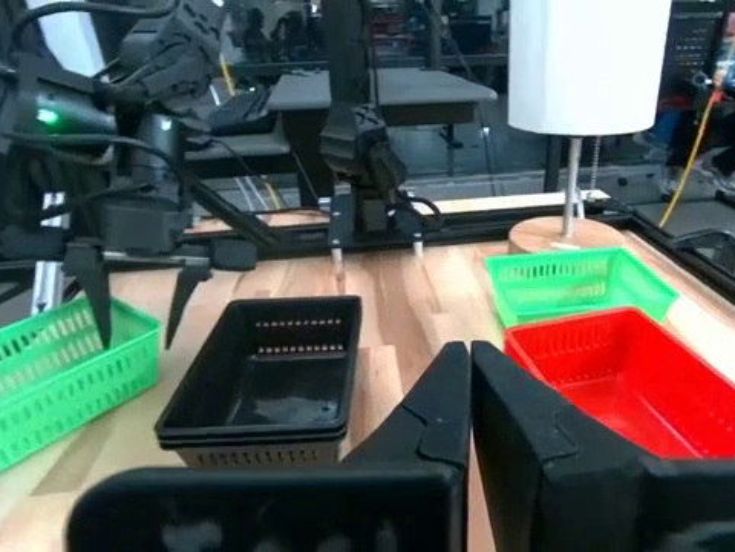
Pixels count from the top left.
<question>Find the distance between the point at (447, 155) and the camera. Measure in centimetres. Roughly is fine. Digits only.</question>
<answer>347</answer>
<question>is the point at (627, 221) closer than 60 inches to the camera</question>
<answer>yes</answer>
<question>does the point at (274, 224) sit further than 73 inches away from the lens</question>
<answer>no</answer>
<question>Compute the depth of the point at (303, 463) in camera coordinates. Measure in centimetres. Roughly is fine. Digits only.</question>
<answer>31</answer>
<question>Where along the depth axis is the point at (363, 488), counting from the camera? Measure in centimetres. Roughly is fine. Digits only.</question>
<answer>3</answer>
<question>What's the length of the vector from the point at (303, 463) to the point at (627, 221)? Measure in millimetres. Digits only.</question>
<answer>580</answer>
